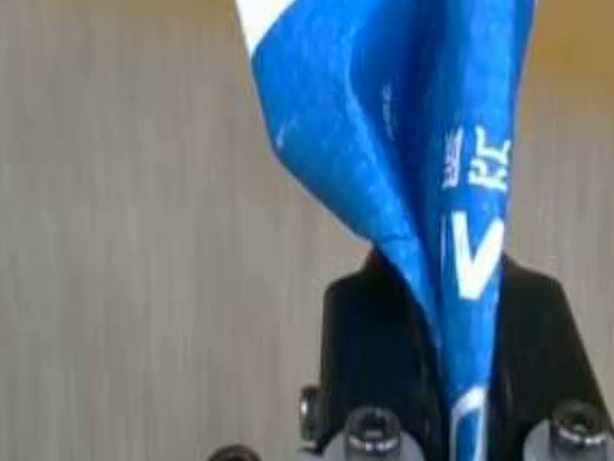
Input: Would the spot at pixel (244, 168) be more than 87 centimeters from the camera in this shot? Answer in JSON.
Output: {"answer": false}
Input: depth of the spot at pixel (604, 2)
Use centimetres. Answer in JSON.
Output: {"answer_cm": 43.3}
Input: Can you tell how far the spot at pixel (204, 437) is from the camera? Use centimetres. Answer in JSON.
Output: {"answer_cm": 30.0}
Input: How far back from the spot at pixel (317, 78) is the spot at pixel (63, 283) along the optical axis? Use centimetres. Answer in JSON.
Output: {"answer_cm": 22.5}
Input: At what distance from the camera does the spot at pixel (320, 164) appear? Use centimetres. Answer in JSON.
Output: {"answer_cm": 12.2}
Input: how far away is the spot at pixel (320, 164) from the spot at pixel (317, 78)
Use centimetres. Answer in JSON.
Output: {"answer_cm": 1.1}
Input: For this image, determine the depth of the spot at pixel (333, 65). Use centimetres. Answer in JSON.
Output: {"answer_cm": 12.0}
